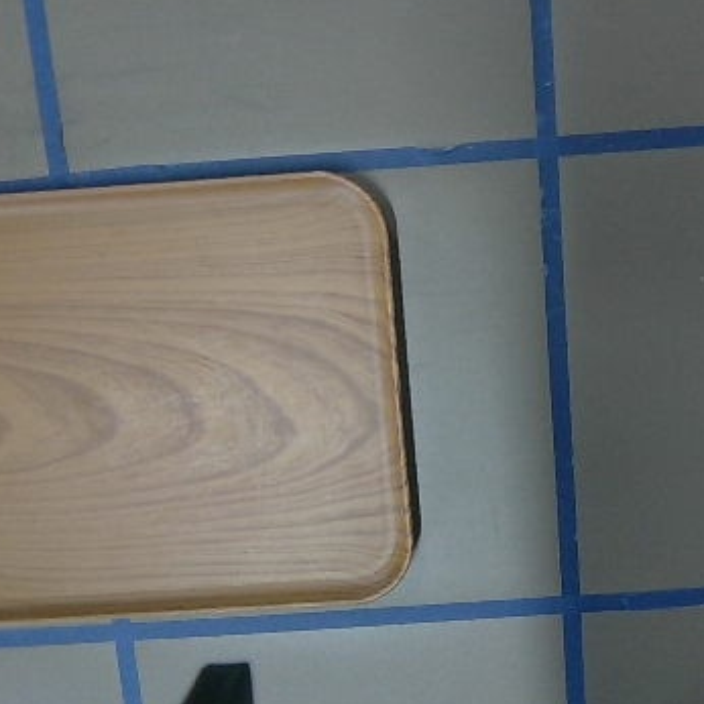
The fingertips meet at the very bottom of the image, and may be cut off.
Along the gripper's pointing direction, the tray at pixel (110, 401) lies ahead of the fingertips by 32.8 cm.
